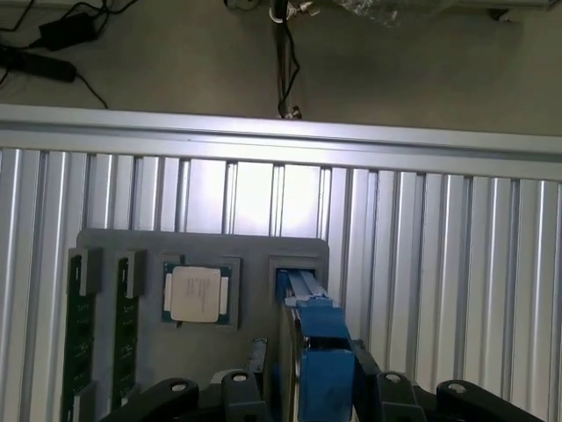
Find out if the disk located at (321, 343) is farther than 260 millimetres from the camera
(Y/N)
N
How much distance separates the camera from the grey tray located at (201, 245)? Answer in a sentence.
That's 279 millimetres.
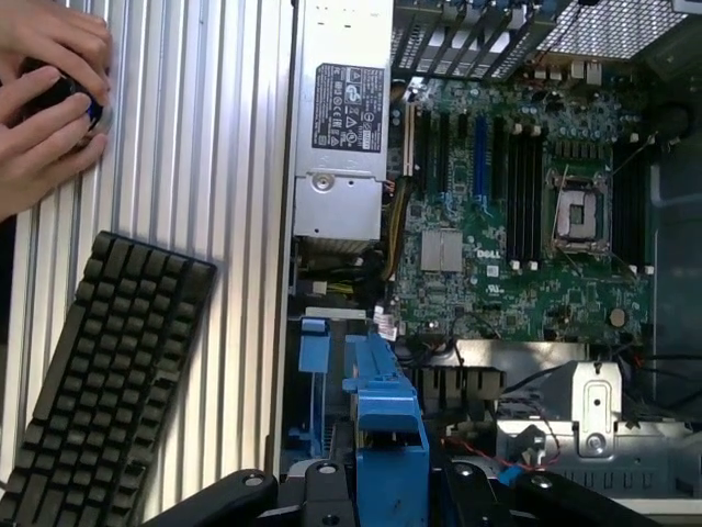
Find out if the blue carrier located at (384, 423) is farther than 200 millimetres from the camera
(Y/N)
N
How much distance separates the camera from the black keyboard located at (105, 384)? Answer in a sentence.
That's 420 millimetres.
